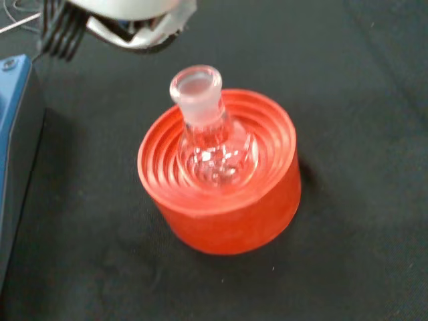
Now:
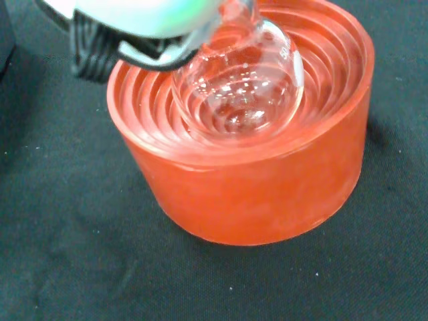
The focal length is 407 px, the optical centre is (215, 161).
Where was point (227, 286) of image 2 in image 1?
[220, 279]
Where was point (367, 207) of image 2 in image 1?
[302, 225]
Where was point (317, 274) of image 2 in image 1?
[273, 267]
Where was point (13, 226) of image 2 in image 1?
[75, 250]
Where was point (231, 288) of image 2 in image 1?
[222, 280]
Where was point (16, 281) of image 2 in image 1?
[85, 286]
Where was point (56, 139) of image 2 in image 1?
[93, 185]
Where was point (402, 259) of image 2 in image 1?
[321, 256]
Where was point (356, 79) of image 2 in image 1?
[286, 154]
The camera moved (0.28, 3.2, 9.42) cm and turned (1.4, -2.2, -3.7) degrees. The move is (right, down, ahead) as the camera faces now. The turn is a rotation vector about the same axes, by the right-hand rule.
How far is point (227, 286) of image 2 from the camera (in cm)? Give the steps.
Same point in image 1: (220, 279)
Lens distortion: small
Without the rotation = (220, 279) rotated by (-1.4, 2.2, 3.7) degrees = (228, 291)
Parallax in y = 291 - 286 = 5 px, too small to triangulate
Depth by eye ≈ 14.7 cm
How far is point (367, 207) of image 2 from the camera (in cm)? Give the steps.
Same point in image 1: (302, 225)
Lens distortion: small
Without the rotation = (302, 225) rotated by (-1.4, 2.2, 3.7) degrees = (314, 242)
Parallax in x = 314 - 367 = -53 px
Pixels from centre = 314 - 215 = 99 px
Depth = (focal length × move right - pixels from centre × move ahead) / parallax = (407 × 0.28 - 99 × 9.42) / (-53) = (113.96 - 932.58) / (-53) = -818.62 / (-53) = 15.4 cm
